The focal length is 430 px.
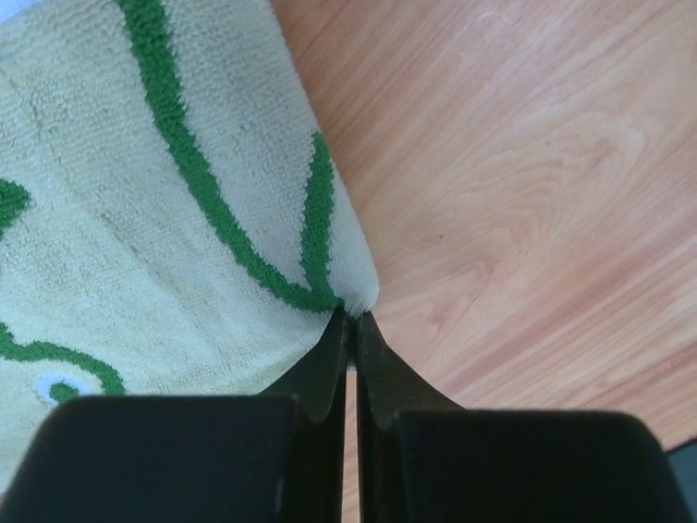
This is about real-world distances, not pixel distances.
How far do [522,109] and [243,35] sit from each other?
0.248 feet

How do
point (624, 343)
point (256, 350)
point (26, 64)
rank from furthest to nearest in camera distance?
point (624, 343) > point (256, 350) > point (26, 64)

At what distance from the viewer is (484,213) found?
13.5 centimetres

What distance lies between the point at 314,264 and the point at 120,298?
6.2 cm

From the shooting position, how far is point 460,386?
0.181 meters

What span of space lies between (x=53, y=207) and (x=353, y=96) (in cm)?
8.7

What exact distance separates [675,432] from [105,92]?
272 millimetres

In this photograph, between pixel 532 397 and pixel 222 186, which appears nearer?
pixel 222 186

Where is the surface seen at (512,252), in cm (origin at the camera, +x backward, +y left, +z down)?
(-14.4, -5.3, -0.4)

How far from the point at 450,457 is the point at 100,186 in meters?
0.117

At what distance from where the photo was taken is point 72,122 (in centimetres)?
10.5

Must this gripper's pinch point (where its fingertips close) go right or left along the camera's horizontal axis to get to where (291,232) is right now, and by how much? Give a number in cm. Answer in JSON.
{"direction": "left", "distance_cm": 1.8}

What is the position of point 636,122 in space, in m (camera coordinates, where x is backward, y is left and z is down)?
(-0.120, -0.080, -0.041)

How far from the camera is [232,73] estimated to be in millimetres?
104

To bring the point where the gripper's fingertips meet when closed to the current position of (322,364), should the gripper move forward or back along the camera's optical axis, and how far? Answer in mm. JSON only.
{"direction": "back", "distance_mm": 52}

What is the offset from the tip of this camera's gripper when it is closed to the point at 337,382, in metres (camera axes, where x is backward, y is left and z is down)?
(0.061, 0.003, 0.004)

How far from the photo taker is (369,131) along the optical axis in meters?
0.119

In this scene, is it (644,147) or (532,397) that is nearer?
(644,147)

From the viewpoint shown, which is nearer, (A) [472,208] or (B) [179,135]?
(B) [179,135]

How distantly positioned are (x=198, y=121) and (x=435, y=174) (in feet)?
0.221

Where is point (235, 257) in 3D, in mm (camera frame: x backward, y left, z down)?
(-129, 36, -2)

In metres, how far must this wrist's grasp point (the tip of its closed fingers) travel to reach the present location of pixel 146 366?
0.075

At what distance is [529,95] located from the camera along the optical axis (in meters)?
0.115

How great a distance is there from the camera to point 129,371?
151 mm

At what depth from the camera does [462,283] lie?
150 millimetres

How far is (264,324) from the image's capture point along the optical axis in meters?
0.143

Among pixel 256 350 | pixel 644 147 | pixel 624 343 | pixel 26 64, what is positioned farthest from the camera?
pixel 624 343
